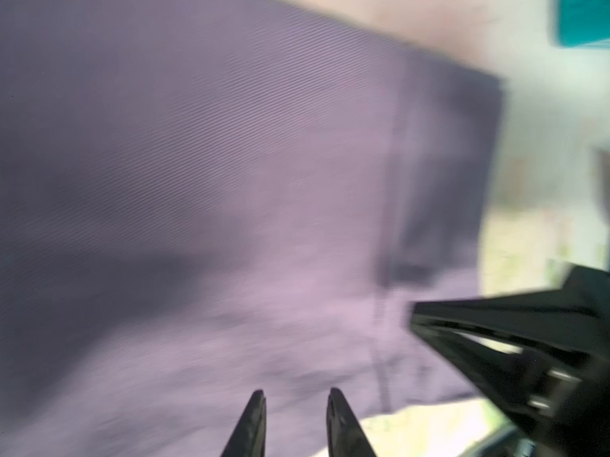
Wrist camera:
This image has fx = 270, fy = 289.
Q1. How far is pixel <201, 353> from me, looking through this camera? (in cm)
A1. It's 13.4 cm away.

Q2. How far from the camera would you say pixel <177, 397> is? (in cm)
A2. Close to 13.0 cm.

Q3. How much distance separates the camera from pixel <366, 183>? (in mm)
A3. Its depth is about 166 mm.

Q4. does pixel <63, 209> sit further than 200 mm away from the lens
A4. No.

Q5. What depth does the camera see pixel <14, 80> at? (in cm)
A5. 10.0 cm from the camera.

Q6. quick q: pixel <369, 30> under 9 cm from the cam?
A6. No.

